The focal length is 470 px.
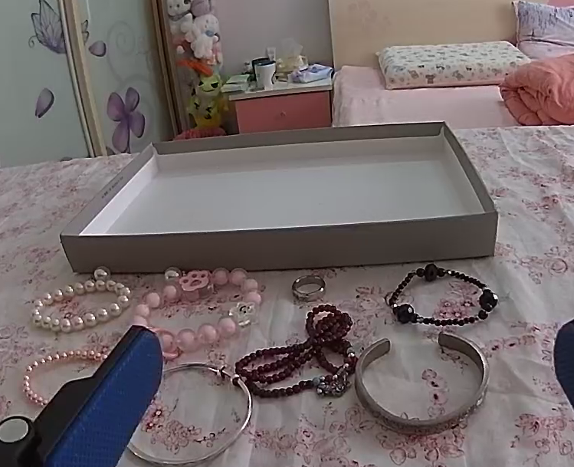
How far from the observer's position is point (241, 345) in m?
0.268

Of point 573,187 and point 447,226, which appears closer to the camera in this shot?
point 447,226

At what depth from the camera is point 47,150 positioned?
1406 mm

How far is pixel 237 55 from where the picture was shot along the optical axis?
2.300 metres

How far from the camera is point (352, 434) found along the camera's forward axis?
0.672 ft

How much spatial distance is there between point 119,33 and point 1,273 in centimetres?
176.6

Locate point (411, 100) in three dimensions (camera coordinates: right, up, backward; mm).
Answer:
(458, 491, -1662)

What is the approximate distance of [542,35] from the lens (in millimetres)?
1869

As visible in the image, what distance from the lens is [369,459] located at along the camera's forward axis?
0.624 feet

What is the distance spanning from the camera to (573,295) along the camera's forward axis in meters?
0.253

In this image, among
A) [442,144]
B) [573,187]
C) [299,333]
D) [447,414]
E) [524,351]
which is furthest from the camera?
[442,144]

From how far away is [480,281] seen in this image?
11.17 inches

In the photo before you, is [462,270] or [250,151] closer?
[462,270]

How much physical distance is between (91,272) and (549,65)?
4.431 ft

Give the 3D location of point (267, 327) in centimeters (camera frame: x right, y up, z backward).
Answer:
(-1.2, -5.5, -27.8)

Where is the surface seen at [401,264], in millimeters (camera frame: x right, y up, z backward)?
(77, -21, -314)

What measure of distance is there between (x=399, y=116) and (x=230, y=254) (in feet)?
4.402

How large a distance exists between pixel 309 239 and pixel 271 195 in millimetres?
133

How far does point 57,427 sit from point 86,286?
0.282 meters

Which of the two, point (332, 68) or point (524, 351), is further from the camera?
point (332, 68)

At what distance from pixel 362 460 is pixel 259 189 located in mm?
296

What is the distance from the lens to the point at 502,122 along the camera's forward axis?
4.569 ft

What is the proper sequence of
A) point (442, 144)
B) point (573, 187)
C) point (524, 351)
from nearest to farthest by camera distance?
point (524, 351) < point (573, 187) < point (442, 144)
